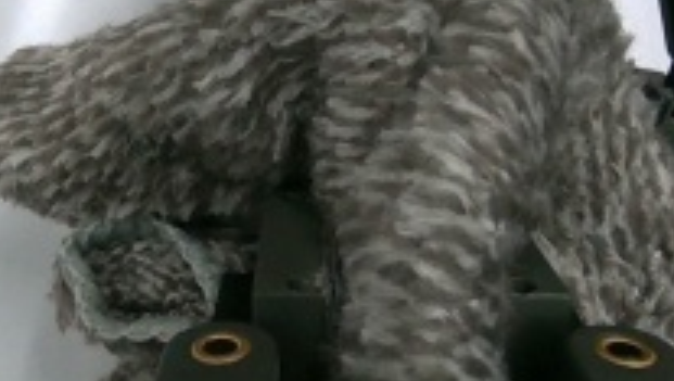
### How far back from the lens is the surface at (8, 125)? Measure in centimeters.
It's roughly 9.2 cm from the lens.

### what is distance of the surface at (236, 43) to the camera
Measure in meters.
It's 0.086 m away.

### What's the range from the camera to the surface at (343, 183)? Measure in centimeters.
About 8.1 cm from the camera.

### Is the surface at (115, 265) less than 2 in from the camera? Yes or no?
no

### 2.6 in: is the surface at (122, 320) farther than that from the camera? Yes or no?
yes

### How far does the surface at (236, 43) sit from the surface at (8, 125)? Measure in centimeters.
They're about 3.3 cm apart.

